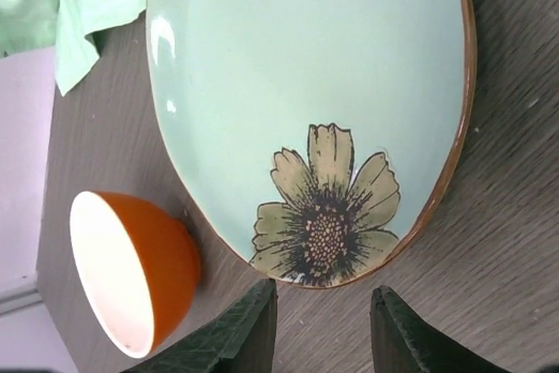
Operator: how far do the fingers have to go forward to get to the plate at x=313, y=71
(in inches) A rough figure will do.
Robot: 4in
